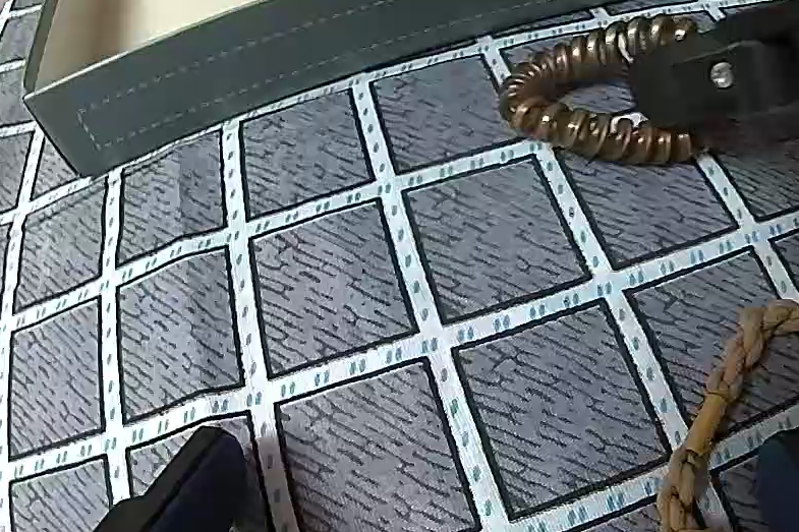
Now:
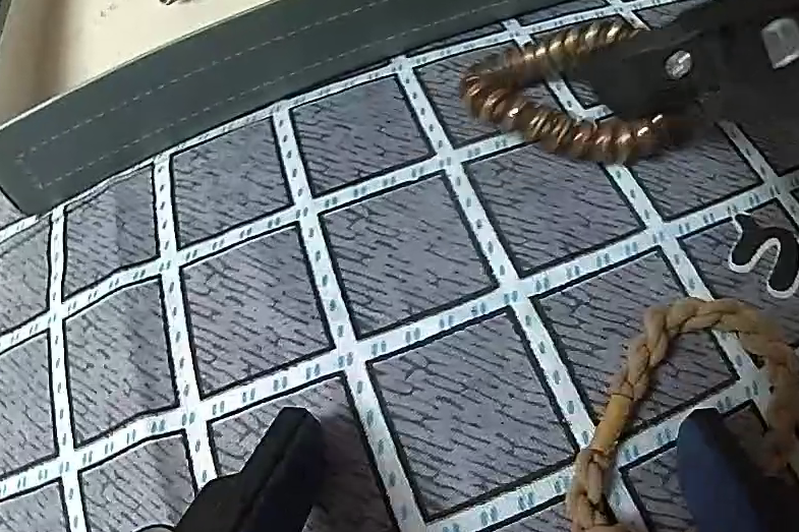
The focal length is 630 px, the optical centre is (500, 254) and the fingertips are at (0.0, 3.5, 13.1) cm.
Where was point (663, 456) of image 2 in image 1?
[752, 461]
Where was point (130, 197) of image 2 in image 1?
[196, 163]
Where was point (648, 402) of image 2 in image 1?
[741, 404]
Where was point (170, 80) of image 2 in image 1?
[243, 45]
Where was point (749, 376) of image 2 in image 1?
out of view
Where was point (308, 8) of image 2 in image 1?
out of view
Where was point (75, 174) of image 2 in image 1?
[137, 136]
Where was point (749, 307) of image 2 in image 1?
out of view
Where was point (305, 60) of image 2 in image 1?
[386, 34]
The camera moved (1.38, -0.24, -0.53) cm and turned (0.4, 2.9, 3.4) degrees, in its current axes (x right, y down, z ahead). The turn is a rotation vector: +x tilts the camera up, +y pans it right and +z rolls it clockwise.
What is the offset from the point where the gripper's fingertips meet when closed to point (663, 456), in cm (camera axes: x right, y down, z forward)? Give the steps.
In image 1: (752, 461)
Lens distortion: too large to triangulate
Estimated depth ≈ 12.1 cm
Right of the camera ≈ 3.3 cm
Down from the camera ≈ 4.1 cm
Offset = (right, down, depth) - fingertips = (3.3, 4.1, 12.1) - (0.0, 3.5, 13.1) = (3.3, 0.6, -1.0) cm
Would the fingertips close on that exact spot? maybe
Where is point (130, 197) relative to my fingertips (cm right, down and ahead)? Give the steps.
In image 1: (196, 163)
Lens distortion: too large to triangulate
Estimated depth ≈ 15.9 cm
Right of the camera ≈ -10.7 cm
Down from the camera ≈ -1.6 cm
Offset = (right, down, depth) - fingertips = (-10.7, -1.6, 15.9) - (0.0, 3.5, 13.1) = (-10.7, -5.1, 2.8) cm
Would the fingertips close on that exact spot? no
